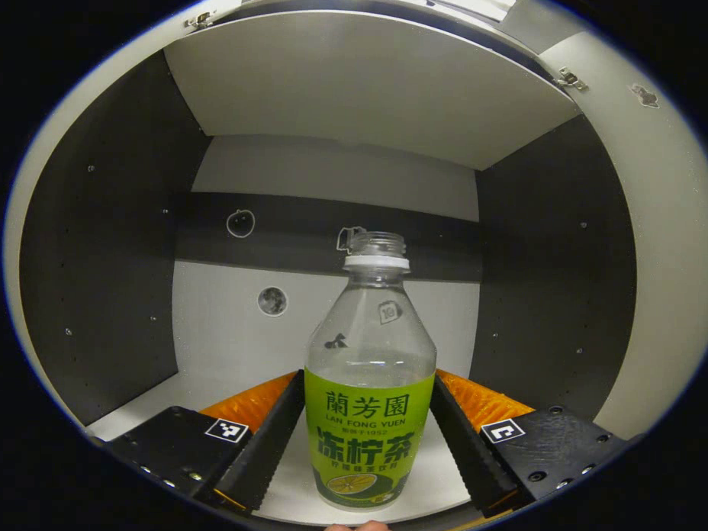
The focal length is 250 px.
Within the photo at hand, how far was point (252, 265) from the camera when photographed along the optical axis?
0.301 m

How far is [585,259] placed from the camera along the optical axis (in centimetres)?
16.9

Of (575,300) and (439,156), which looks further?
(439,156)

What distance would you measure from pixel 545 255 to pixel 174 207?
478 millimetres

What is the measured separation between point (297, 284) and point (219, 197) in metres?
0.176

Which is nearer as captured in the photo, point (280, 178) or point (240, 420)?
point (240, 420)

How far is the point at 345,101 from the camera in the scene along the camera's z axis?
232 mm

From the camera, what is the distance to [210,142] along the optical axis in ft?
0.954

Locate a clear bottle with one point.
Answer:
(369, 399)

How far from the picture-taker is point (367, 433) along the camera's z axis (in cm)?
8.9

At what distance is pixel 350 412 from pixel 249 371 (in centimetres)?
26.8

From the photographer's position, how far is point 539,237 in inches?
9.54

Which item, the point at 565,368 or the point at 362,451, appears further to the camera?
the point at 565,368

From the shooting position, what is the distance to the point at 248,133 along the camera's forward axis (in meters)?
0.295

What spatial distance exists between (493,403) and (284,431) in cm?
10.4

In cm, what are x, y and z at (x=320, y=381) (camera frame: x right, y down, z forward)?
(-1.7, 6.0, 10.2)

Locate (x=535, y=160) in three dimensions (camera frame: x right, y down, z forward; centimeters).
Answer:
(24.0, -16.4, 23.6)

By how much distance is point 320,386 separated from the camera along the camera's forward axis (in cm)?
10.1
